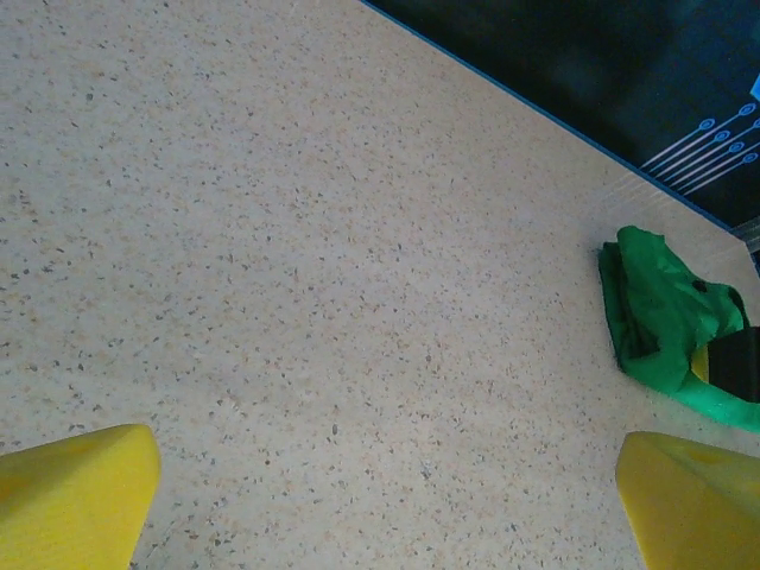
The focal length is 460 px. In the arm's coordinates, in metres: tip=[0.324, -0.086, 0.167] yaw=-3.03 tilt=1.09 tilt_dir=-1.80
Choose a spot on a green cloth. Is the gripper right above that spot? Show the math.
Green cloth: at (666, 314)
Spot straight below the gripper: (203, 503)
Error right in the image ≈ 0.361 m
Error up in the image ≈ 0.168 m
Image right, in the arm's axes = (cos(yaw), sin(yaw)) = (cos(-3.03), sin(-3.03)) = (-0.994, -0.111)
Image up, in the arm's axes = (-sin(yaw), cos(yaw)) = (0.111, -0.994)
Move = error right × image right + error up × image up = 0.361 × (-0.994, -0.111) + 0.168 × (0.111, -0.994) = (-0.340, -0.207) m
Target = tip + move = (0.324, -0.086) + (-0.340, -0.207) = (-0.016, -0.293) m
Distance to move = √((-0.340)² + (-0.207)²) = 0.398 m
Lined up (within 0.02 m)? 0.398 ≥ 0.02, so no
